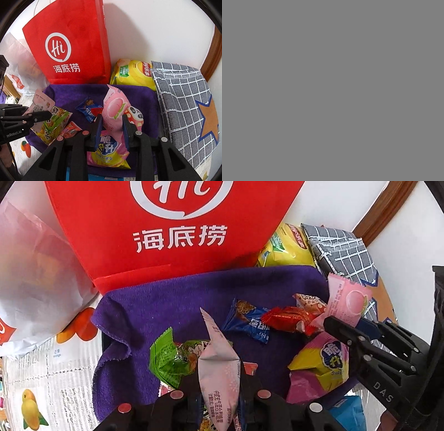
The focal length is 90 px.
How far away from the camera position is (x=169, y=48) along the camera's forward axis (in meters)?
0.225

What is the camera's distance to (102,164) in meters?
0.099

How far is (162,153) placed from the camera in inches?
1.92

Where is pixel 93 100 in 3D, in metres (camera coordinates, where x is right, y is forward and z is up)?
(-0.052, 0.231, -0.014)

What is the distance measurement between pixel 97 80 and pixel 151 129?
17.9cm

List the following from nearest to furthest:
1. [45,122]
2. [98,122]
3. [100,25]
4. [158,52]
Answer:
[98,122] → [100,25] → [45,122] → [158,52]

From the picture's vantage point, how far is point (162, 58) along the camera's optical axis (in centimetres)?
26.1

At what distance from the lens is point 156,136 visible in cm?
13.3

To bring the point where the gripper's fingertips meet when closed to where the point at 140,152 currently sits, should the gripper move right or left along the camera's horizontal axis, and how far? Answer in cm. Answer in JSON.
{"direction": "right", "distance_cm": 2.0}

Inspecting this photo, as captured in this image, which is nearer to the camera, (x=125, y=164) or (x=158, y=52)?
(x=125, y=164)

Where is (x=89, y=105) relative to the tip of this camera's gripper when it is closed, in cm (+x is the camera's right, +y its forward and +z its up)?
(-5.9, 7.9, 0.9)

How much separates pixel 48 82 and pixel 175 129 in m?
0.426

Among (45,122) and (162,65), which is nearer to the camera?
(45,122)

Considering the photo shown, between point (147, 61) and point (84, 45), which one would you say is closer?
point (84, 45)

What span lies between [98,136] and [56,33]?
20.4 cm

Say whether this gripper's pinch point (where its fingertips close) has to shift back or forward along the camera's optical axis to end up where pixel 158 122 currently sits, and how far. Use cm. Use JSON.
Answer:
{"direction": "forward", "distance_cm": 2.4}

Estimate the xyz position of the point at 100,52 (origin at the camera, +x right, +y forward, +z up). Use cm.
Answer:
(-2.5, 15.7, 8.6)

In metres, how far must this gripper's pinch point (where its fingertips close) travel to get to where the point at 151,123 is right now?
0.085

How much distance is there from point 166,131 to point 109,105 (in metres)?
0.156

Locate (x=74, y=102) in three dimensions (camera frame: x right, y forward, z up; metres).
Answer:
(-0.112, 0.231, -0.023)

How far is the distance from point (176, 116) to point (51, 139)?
0.930 ft

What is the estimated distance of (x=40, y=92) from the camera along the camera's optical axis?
4.88 inches

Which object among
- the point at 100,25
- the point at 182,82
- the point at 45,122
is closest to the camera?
the point at 100,25

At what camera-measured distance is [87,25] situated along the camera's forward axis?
10.9 cm

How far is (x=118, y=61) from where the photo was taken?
0.908 feet

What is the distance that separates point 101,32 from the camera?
0.133 metres

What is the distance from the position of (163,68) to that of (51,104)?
12.38 inches
